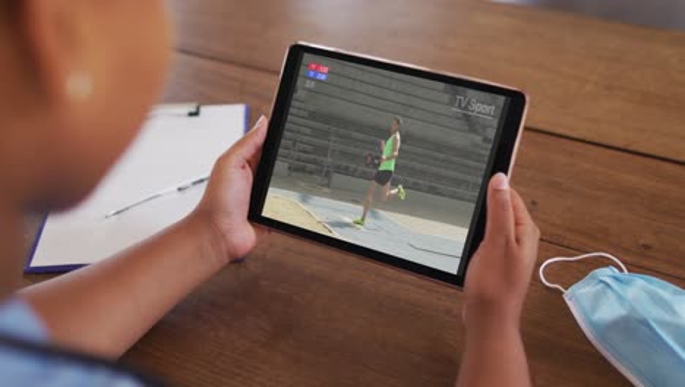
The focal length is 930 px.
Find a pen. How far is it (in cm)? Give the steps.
Pixel: (158, 195)
Edges: (106, 216), (208, 176)
Span in the image = √((208 - 106)² + (216 - 176)²) = 110 px
Actual span ≈ 12.3 cm
Distance = focal length · actual span / span in the image = 930 · 12.3 / 110 = 104.0 cm
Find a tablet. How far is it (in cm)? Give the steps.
Pixel: (384, 157)
Edges: (267, 142), (510, 175)
Span in the image = √((510 - 267)² + (175 - 142)²) = 245 px
Actual span ≈ 24.5 cm
Distance = focal length · actual span / span in the image = 930 · 24.5 / 245 = 93.0 cm
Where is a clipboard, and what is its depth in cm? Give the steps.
Pixel: (141, 178)
Edges: (24, 271), (243, 104)
Span in the image = √((243 - 24)² + (271 - 104)²) = 275 px
Actual span ≈ 31.0 cm
Distance = focal length · actual span / span in the image = 930 · 31.0 / 275 = 104.8 cm
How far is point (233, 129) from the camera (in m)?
1.104
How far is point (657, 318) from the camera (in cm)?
86.3
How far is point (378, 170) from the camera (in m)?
0.923
